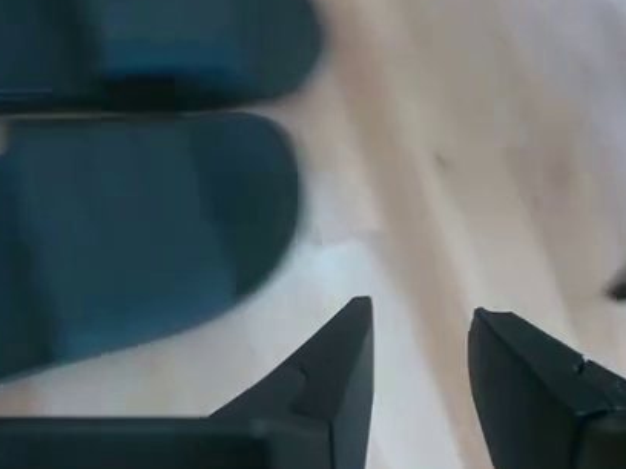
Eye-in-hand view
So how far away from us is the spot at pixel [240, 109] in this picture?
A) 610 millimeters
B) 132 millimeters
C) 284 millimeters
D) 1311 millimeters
C) 284 millimeters
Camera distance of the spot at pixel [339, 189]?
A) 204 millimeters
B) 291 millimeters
B) 291 millimeters
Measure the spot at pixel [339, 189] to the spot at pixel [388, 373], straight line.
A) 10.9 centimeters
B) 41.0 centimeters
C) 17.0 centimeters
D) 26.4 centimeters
A) 10.9 centimeters
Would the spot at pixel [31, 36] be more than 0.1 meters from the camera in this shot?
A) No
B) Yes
B) Yes
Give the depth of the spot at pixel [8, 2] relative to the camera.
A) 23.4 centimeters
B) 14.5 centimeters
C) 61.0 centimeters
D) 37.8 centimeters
A) 23.4 centimeters
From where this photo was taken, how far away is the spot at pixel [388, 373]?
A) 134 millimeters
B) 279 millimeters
B) 279 millimeters
